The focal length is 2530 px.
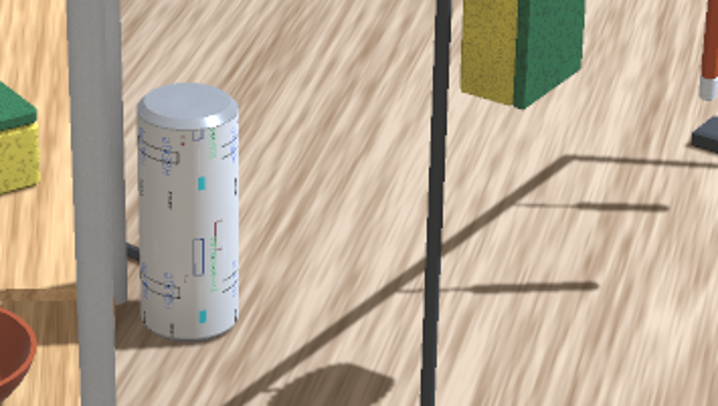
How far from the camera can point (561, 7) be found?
1.136 metres

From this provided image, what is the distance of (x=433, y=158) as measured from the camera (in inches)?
44.98

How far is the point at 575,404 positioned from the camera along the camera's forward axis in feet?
4.369

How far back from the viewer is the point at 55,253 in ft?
3.260

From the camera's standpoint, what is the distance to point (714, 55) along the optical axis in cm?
138.2
